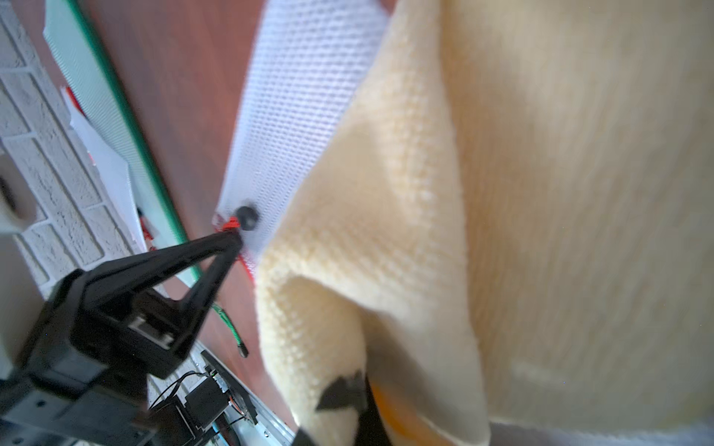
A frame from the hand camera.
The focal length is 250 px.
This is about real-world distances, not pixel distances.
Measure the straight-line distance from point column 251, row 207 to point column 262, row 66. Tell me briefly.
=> About 7.3 cm apart.
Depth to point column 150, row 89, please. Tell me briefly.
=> Estimated at 17.5 cm.
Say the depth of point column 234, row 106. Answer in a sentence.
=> It's about 11.9 cm away.
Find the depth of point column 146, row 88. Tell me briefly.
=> Somewhere near 17.9 cm.
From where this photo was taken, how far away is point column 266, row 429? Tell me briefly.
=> About 39.2 cm from the camera.
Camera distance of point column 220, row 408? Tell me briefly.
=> About 44.7 cm.
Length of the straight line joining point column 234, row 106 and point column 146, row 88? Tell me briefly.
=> Roughly 11.5 cm in a straight line.
